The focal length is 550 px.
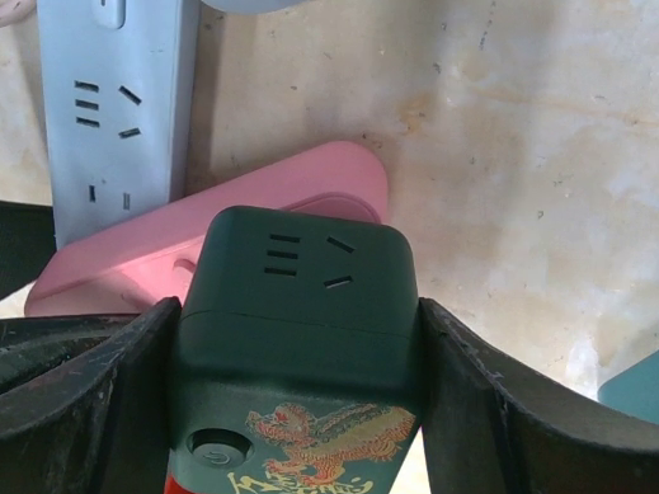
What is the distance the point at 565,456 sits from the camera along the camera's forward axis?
6.2 cm

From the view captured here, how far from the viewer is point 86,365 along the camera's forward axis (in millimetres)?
95

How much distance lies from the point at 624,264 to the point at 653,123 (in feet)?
0.148

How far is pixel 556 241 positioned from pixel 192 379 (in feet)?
0.398

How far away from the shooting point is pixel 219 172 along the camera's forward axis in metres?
0.211

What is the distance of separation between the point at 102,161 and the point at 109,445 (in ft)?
0.407

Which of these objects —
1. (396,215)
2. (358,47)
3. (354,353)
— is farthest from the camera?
(396,215)

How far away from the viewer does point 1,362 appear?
0.486 ft

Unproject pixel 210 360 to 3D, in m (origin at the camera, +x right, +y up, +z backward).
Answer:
(-0.024, -0.023, -0.111)

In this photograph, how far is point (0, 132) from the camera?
9.76 inches

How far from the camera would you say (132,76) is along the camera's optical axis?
0.553 ft

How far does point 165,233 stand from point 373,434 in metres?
0.095

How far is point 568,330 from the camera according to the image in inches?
7.46

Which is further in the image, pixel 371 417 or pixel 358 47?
pixel 358 47

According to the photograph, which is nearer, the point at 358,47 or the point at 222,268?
the point at 222,268

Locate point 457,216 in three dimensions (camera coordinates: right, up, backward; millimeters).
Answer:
(42, 10, -183)

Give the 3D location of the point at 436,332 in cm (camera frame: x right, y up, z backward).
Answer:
(2.3, -1.8, -12.1)

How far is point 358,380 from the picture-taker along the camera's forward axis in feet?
0.371

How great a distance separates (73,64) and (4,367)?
0.093 meters

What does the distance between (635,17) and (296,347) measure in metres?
0.117

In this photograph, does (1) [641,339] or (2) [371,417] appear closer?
(2) [371,417]

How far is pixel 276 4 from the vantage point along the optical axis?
0.149 m

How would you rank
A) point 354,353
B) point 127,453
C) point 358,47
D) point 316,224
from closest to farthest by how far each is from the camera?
1. point 127,453
2. point 354,353
3. point 316,224
4. point 358,47
